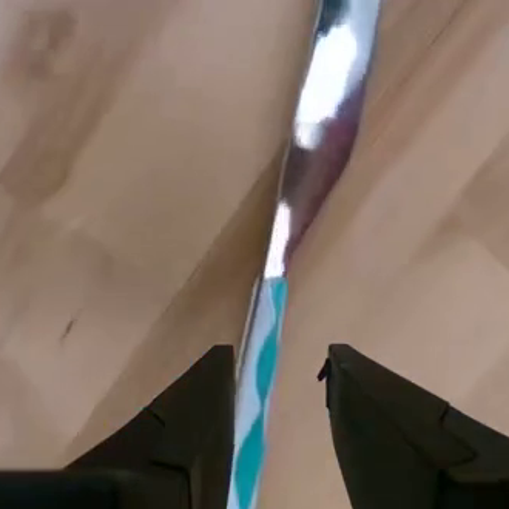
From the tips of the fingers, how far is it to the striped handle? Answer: Distance is 1.4 centimetres.
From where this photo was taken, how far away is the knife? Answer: 10.7 centimetres or so.
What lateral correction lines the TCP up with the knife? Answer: Should be 1.1 centimetres to the right.
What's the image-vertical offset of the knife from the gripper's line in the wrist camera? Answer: About 5.7 centimetres up.
